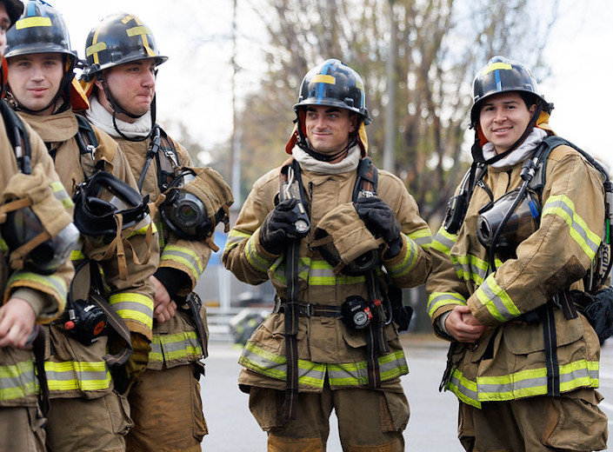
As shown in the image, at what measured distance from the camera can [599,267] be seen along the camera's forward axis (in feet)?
27.1

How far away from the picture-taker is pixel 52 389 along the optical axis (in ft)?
22.0

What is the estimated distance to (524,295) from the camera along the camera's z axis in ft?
25.5

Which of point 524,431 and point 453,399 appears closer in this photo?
point 524,431

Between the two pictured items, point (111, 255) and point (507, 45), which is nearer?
point (111, 255)

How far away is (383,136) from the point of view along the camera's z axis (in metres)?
33.7

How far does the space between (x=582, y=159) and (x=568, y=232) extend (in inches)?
19.6

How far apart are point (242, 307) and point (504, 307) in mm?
30936

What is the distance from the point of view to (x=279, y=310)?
875 centimetres

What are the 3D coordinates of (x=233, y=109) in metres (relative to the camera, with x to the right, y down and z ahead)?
(-1.90, -3.02, 43.47)

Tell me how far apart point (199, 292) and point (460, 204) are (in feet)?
117

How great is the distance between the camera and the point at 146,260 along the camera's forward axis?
7.61m

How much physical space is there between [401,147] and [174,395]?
25288 millimetres

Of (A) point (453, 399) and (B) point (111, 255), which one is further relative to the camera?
(A) point (453, 399)

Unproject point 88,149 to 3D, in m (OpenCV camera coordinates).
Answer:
(-0.96, -0.34, 7.37)

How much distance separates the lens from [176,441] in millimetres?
8406

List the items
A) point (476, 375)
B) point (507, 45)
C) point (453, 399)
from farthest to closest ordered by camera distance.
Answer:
point (507, 45) > point (453, 399) > point (476, 375)

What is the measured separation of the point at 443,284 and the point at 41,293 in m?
3.73

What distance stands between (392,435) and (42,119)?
2527 millimetres

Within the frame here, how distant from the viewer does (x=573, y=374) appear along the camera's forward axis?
7.68 m

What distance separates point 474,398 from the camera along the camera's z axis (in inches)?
328

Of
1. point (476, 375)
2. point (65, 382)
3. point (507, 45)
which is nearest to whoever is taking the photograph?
point (65, 382)

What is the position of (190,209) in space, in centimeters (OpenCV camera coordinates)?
(-59, -8, 859)
